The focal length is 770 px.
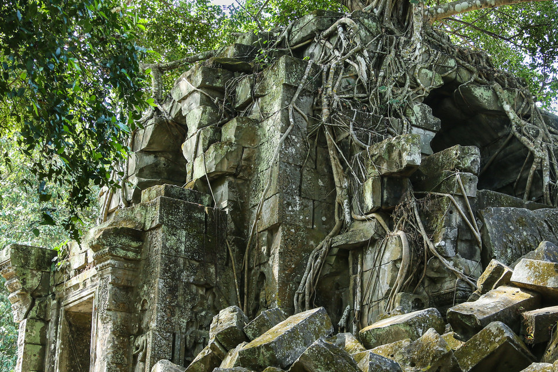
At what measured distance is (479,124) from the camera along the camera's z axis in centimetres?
897

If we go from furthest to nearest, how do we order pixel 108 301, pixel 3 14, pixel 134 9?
pixel 134 9, pixel 108 301, pixel 3 14

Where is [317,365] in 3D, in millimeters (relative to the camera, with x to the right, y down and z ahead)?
(209, 975, 4189)

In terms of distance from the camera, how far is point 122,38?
5.93m

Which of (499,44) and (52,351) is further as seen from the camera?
(499,44)

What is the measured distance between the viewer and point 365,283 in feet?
22.5

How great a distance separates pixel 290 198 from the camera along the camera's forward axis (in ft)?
24.6

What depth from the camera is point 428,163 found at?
707 cm

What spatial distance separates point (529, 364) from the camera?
14.1 feet

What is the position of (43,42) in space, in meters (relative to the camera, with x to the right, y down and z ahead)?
(-1.55, -0.94, 5.29)

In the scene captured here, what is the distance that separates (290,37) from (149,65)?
2521mm

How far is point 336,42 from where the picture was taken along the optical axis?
833 centimetres

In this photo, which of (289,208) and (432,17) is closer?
(289,208)

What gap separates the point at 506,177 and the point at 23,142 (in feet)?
17.3

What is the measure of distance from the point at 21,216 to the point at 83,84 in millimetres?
9934

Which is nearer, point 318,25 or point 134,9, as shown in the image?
point 318,25

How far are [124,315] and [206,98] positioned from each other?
2.69m

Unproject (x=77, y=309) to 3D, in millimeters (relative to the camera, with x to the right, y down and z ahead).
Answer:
(-2229, 1377, 8827)

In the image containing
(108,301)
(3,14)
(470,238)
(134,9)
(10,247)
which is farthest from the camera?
(134,9)

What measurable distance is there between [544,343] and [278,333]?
5.22 feet

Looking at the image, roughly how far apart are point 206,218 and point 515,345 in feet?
13.7

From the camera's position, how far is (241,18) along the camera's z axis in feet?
46.2

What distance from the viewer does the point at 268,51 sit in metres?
8.75
